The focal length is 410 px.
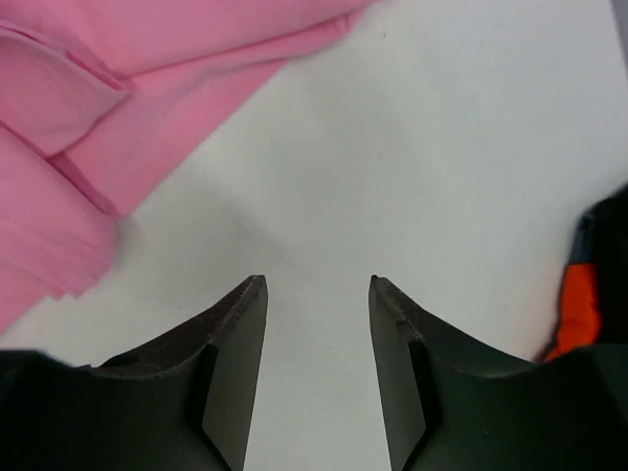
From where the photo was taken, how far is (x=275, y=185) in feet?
0.932

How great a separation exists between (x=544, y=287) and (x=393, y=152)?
0.251 meters

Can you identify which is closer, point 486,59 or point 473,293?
point 486,59

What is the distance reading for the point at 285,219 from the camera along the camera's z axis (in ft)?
0.967

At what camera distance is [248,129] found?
26.5cm

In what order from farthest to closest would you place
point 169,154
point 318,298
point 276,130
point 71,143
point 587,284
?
point 587,284
point 318,298
point 276,130
point 169,154
point 71,143

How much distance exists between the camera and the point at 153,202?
256 millimetres

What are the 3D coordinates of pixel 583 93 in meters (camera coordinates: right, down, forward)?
(0.249, -0.131, 0.374)

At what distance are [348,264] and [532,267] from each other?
0.215 m

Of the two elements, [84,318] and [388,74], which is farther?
[388,74]

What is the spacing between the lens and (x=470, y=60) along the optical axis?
0.315 metres

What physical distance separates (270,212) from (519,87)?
0.780ft

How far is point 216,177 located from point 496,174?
24.4 cm

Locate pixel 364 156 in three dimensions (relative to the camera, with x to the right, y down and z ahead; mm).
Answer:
(38, -58, 304)

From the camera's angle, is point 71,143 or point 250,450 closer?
point 71,143

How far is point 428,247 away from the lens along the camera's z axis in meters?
0.355

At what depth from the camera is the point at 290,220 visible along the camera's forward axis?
0.296m

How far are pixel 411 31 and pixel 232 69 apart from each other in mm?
135

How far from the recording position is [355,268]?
331 millimetres

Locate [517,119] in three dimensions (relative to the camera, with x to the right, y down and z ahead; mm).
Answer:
(176, -100, 352)

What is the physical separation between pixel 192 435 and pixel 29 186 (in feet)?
0.619

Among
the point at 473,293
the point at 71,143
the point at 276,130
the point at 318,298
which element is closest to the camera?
the point at 71,143

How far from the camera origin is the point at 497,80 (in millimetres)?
331
